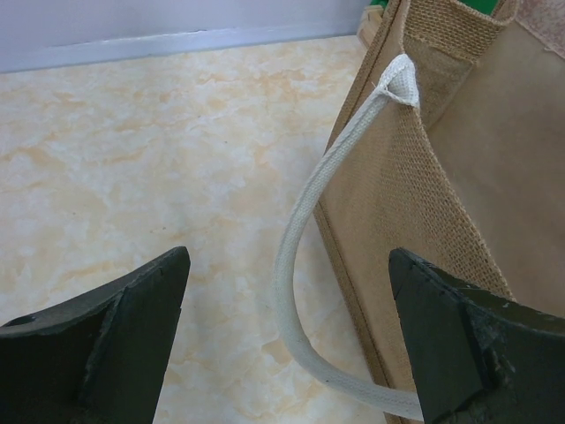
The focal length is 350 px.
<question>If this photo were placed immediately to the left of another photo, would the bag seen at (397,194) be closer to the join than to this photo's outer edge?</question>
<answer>yes</answer>
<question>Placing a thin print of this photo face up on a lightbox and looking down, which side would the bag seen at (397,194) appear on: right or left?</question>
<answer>right</answer>
